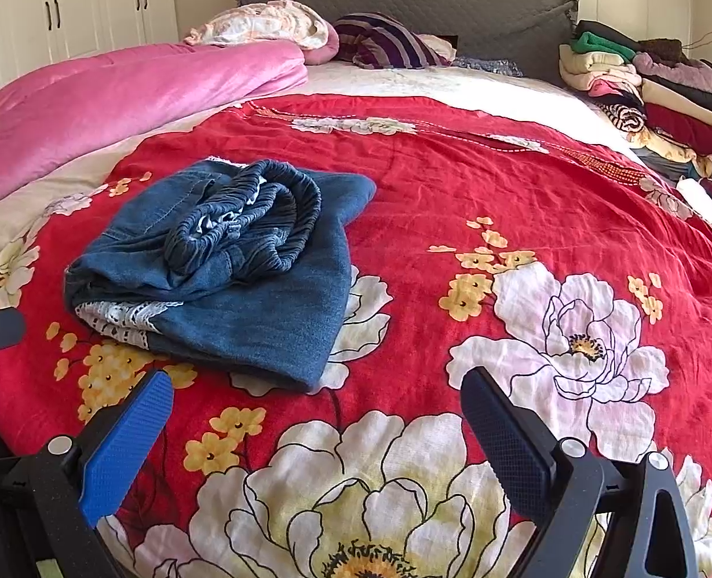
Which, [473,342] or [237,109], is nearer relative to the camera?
[473,342]

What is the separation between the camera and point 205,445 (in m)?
0.15

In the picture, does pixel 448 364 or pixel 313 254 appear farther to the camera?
pixel 313 254

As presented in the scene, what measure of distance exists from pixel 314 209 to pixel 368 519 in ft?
0.61

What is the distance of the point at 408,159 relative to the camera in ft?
1.30

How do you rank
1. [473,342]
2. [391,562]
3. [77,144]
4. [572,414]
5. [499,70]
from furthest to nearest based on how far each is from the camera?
[499,70] > [77,144] > [473,342] > [572,414] > [391,562]

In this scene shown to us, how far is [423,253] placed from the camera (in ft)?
0.84

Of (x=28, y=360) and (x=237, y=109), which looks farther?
(x=237, y=109)

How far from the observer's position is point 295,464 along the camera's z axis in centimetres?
14.9

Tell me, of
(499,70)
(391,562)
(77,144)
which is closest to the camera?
(391,562)

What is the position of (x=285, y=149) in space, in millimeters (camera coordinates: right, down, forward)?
(-83, -170, 405)

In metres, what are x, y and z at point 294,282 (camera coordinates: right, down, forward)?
(-0.036, -0.004, 0.208)

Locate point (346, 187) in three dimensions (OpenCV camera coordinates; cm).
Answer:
(-0.7, -7.7, 26.3)

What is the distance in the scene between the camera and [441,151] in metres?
0.43

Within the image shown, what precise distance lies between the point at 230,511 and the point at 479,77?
5.050ft

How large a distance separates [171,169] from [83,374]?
0.30 m

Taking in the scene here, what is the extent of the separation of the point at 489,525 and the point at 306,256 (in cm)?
18.2

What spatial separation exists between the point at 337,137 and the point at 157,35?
2747 mm

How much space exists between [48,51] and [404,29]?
2.09 meters

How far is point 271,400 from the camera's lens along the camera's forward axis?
0.17 metres

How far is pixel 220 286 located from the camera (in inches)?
8.25

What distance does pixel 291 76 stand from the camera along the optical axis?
2.926ft

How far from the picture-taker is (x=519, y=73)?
1462 millimetres
